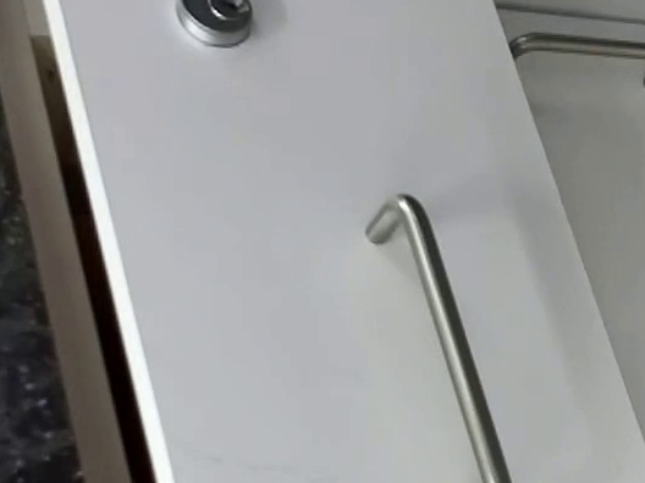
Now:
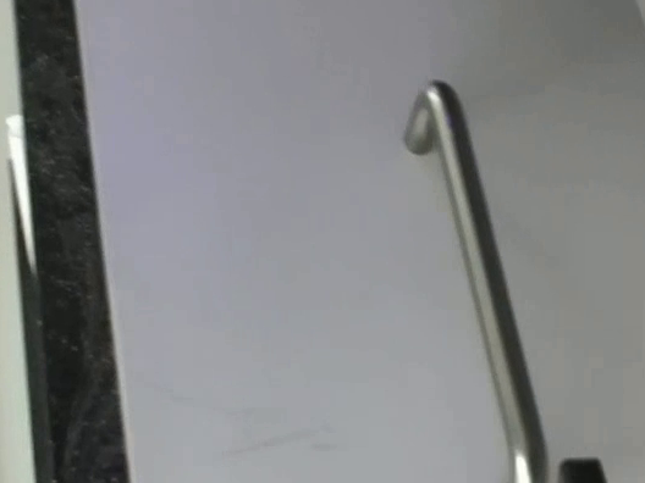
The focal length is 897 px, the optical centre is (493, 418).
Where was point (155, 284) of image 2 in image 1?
[99, 65]
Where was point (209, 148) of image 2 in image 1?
out of view
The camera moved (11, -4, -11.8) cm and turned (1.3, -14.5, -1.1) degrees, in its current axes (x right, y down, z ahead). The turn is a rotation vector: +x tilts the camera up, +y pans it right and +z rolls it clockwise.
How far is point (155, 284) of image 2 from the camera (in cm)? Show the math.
In image 1: (99, 65)
Lens distortion: small
With the camera's turn undone = (99, 65) rotated by (-1.3, 14.5, 1.1) degrees = (355, 108)
Shift in x = 355 - 155 = 200 px
Pixels from centre = 355 - 493 = -138 px
Depth = (focal length · move right - pixels from centre · move ahead) / shift = (897 · 11 - (-138) · (-11.8)) / 200 = (9867 - 1628.4) / 200 = 8238.6 / 200 = 41.2 cm
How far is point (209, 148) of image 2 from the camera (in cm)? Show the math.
In image 1: out of view, so can't triangulate
Depth ≈ 44.6 cm
